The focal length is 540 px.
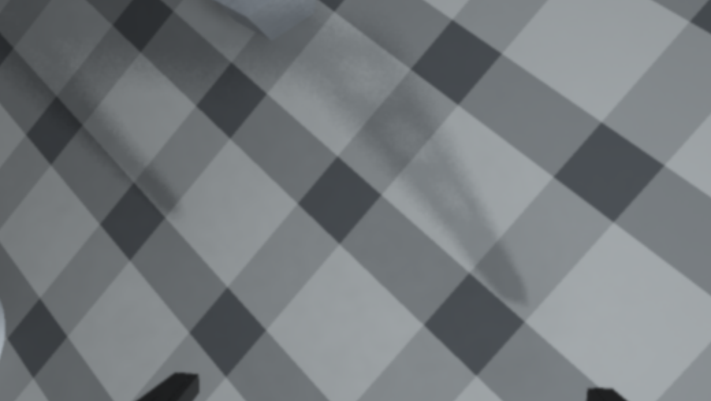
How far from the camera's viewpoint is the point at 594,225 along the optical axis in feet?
0.483

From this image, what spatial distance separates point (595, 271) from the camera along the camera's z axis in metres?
0.145

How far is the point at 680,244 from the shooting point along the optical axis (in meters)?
0.139

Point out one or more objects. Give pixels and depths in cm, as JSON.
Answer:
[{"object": "nut", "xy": [270, 3], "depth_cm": 18.0}]

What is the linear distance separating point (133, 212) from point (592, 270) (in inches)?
6.29

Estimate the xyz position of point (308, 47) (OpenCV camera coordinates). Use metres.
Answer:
(-0.016, -0.054, 0.191)

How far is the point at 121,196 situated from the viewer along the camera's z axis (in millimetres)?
207

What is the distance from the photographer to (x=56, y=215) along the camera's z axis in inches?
8.50

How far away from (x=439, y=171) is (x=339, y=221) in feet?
0.118

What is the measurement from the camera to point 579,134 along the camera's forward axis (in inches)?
6.04

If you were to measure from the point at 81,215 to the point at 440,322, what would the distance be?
0.144 meters

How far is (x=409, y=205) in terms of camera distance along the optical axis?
16.7 centimetres

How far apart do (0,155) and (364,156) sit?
0.529 feet

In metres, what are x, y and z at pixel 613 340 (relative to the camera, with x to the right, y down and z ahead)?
(0.070, 0.038, 0.140)

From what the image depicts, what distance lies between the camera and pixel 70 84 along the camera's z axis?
0.744ft
